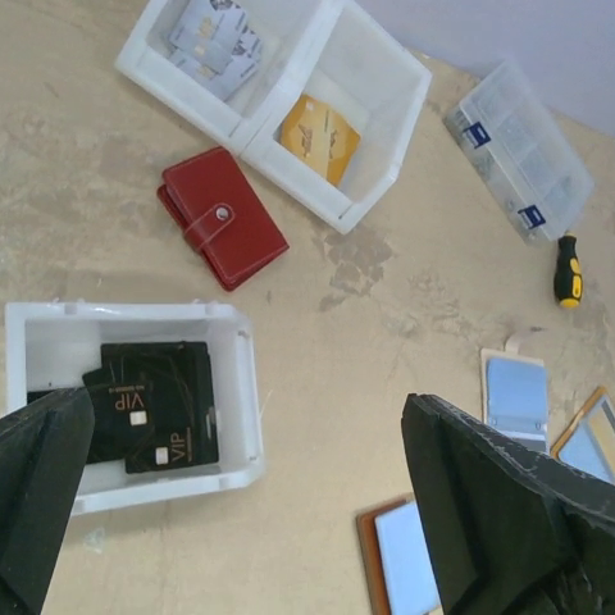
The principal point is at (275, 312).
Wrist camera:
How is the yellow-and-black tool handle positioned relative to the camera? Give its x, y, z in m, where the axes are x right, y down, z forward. (0.366, -0.045, 0.678)
